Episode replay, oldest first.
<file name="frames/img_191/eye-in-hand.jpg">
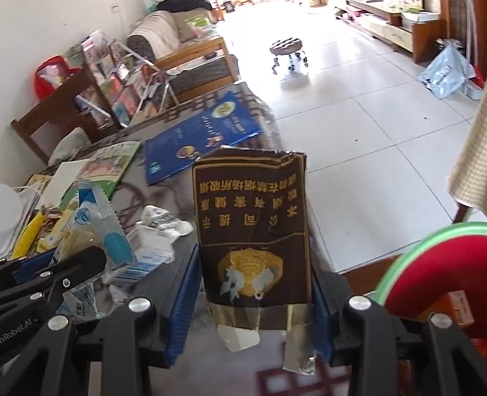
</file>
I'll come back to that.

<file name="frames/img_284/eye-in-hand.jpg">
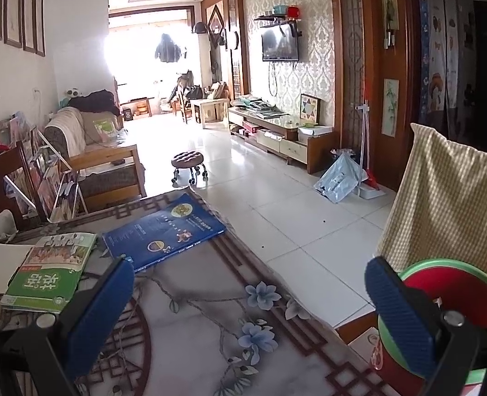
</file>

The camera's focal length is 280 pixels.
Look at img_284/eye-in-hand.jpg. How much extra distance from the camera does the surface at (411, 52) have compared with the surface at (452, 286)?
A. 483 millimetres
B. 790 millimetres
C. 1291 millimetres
C
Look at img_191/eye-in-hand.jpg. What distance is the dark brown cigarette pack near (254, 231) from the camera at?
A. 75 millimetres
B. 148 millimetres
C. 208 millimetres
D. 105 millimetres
D
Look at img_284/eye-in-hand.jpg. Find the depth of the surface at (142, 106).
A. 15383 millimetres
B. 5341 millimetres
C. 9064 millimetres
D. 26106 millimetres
B
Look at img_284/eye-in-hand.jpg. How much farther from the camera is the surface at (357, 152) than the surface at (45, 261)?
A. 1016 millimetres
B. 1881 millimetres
B
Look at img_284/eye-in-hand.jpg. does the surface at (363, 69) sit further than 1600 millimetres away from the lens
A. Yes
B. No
A
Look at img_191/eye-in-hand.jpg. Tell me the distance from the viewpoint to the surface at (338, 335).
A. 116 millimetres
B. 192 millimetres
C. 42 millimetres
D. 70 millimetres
D
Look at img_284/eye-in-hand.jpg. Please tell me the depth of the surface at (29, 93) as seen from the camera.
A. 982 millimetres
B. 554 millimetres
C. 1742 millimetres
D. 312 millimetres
C
